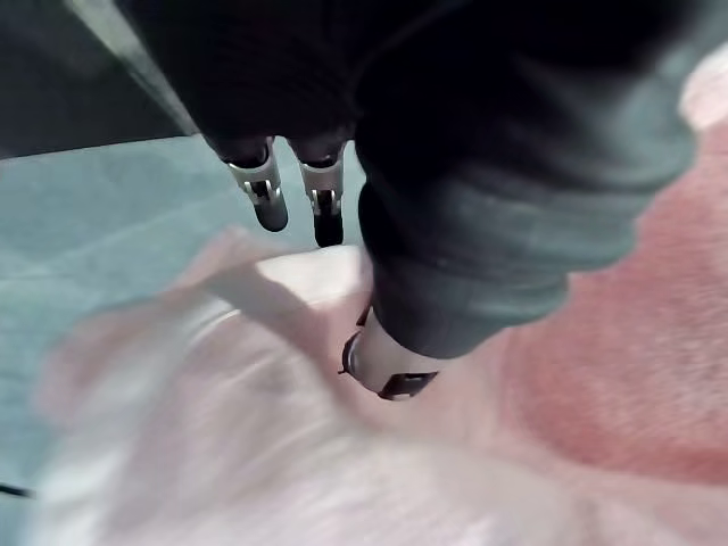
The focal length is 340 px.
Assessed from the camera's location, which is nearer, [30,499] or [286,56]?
[286,56]

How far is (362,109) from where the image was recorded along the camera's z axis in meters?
0.06

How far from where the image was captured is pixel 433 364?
83 mm

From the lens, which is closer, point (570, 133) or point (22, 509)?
point (570, 133)

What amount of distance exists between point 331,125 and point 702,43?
71 millimetres

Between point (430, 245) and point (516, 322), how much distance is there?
0.03 metres

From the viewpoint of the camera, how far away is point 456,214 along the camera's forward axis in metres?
0.06

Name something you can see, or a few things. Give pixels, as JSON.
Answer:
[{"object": "towel", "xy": [613, 342]}]

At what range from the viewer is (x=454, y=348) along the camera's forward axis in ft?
0.26

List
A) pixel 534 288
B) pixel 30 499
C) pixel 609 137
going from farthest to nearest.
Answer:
pixel 30 499, pixel 534 288, pixel 609 137

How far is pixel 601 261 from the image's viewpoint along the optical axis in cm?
6.5

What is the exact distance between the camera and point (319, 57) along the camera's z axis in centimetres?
6.4

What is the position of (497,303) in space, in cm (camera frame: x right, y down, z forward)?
(2.4, 0.3, 6.8)

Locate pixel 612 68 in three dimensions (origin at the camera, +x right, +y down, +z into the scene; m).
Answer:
(0.028, -0.026, 0.041)

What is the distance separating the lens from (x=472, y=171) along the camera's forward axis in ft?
0.17

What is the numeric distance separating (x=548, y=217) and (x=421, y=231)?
21 millimetres

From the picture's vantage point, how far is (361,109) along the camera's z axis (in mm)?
62

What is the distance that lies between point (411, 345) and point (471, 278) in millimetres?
24
